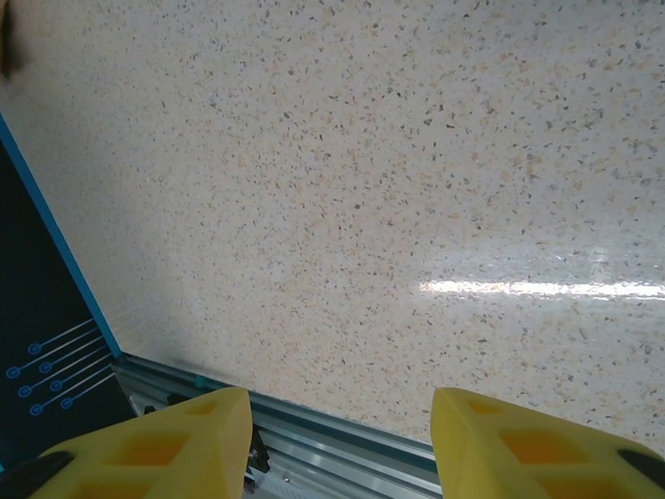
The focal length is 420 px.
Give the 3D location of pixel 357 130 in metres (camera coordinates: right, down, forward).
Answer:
(0.014, -0.068, 0.239)

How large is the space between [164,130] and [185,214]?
3.06 inches

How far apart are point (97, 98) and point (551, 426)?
46.0cm

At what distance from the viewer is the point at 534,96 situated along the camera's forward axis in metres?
0.178

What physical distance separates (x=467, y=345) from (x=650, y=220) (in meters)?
0.119

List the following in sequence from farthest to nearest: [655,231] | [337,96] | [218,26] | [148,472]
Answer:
[218,26] > [337,96] > [655,231] > [148,472]

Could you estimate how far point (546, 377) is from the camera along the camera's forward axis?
22.8cm

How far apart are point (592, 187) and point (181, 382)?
554mm

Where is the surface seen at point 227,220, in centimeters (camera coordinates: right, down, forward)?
(-8.8, -2.4, 35.0)

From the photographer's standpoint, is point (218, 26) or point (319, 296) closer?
point (218, 26)

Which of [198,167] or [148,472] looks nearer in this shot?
[148,472]

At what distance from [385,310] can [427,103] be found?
0.137m

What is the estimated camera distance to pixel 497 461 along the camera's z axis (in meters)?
0.060

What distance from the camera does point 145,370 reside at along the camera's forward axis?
2.176 feet

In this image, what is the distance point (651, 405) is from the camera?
200 mm

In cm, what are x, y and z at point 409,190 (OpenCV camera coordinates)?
(4.3, -3.3, 23.4)

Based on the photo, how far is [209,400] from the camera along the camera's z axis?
0.082 meters

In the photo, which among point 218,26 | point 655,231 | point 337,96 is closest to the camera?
point 655,231

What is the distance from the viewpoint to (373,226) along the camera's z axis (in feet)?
0.852

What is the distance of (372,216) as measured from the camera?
0.843 ft

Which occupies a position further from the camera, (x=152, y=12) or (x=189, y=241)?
(x=189, y=241)

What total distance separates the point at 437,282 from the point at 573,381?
0.088 meters

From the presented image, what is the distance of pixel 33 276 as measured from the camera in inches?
26.53
